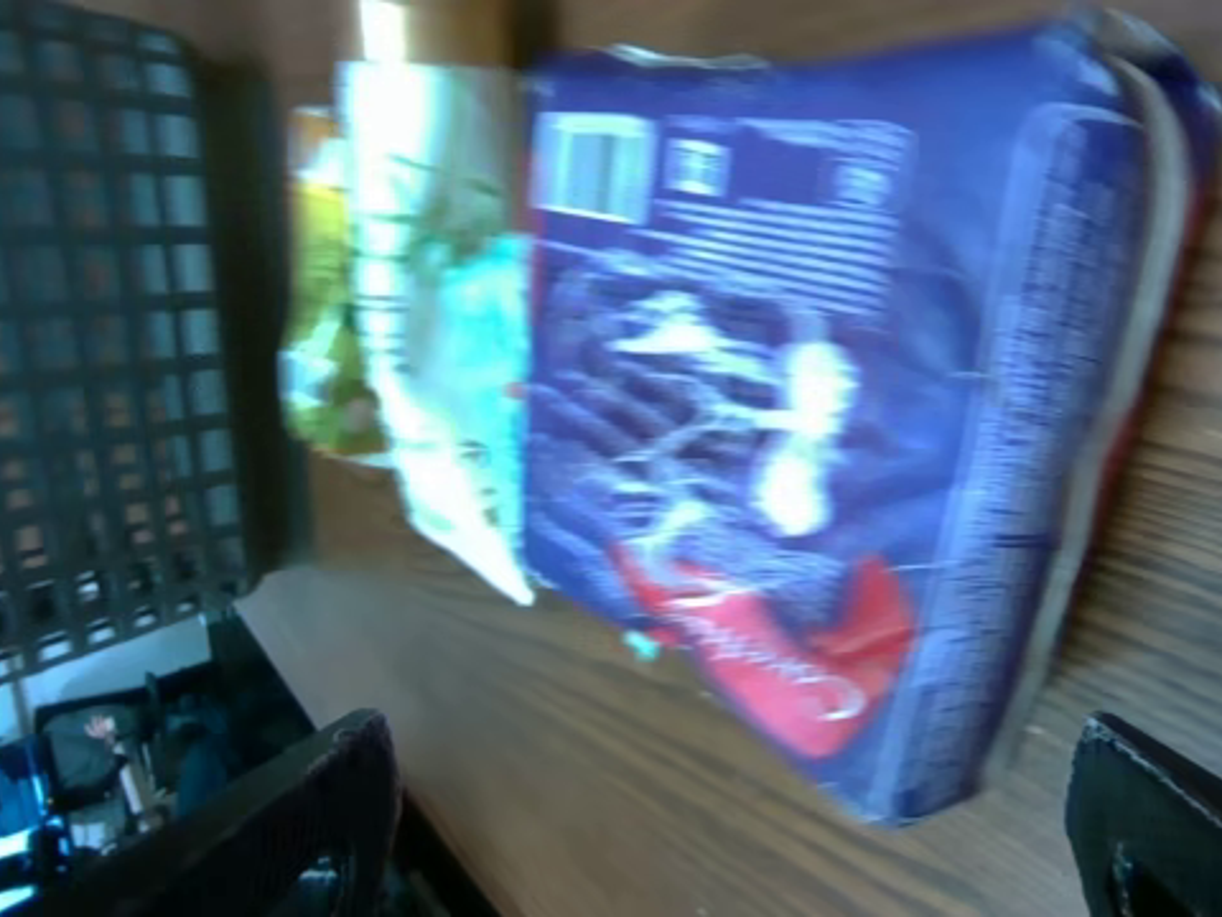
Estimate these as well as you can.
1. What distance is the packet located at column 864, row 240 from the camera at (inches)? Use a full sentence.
Seen from the camera, the packet located at column 864, row 240 lies at a depth of 4.6 in.
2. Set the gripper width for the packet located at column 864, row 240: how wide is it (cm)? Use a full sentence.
Edge to edge, the packet located at column 864, row 240 spans 11.1 cm.
